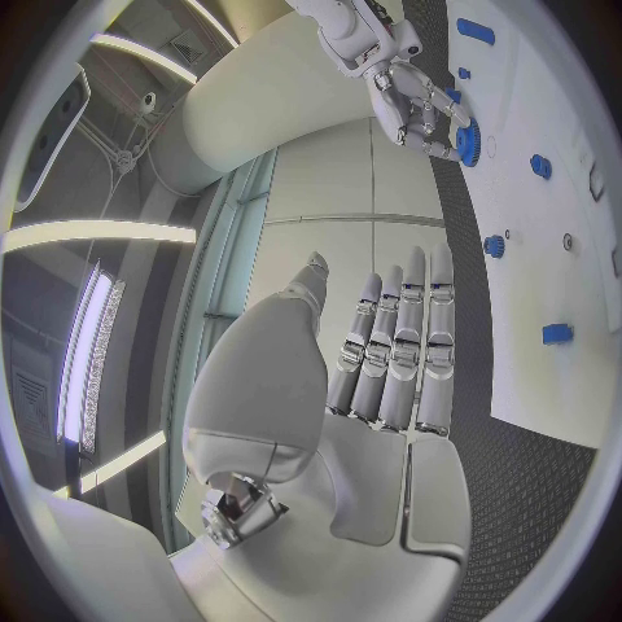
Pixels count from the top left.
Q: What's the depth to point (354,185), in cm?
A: approximately 102.8cm
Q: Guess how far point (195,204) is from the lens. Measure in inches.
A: approximately 61.7in
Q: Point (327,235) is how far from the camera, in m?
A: approximately 1.043m
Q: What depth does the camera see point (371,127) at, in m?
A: approximately 1.048m
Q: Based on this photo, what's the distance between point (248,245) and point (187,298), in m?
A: approximately 0.717m
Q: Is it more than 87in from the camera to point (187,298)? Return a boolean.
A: false
